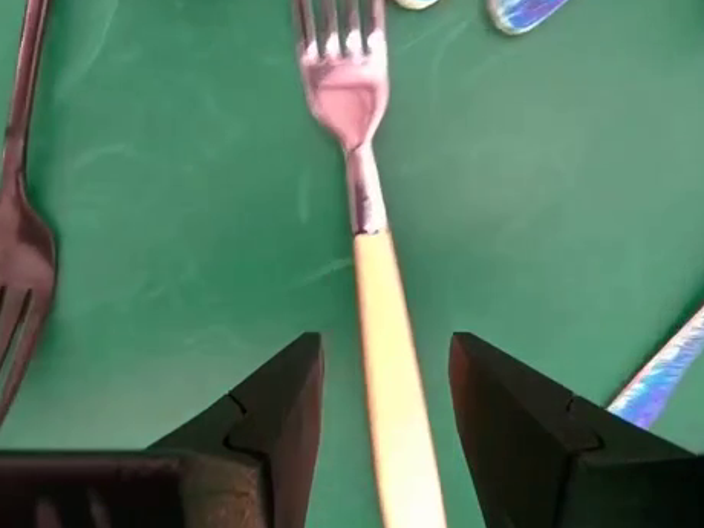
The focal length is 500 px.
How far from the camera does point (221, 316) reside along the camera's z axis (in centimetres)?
15.2

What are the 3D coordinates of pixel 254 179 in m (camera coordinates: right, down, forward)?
(-0.029, -0.025, 0.148)

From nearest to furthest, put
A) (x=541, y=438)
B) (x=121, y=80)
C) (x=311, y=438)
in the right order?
(x=541, y=438) → (x=311, y=438) → (x=121, y=80)

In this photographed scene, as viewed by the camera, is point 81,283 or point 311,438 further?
point 81,283

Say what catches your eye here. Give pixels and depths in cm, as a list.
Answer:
- cream-handled fork (368, 254): 15.1 cm

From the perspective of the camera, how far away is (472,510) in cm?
17.6

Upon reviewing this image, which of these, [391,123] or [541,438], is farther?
[391,123]

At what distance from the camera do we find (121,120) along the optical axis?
14.0 cm

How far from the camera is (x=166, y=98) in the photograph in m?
0.141

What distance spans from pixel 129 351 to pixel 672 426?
0.625 ft

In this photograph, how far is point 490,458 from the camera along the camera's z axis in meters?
0.082

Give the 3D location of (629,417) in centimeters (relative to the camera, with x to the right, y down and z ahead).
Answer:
(9.7, 5.4, 17.6)

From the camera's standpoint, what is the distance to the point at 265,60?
0.143 metres

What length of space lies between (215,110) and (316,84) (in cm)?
3.1

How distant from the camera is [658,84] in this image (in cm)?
16.2

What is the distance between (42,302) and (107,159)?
46mm

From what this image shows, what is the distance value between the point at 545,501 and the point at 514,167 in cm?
11.5

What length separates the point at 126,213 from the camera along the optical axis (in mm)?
144
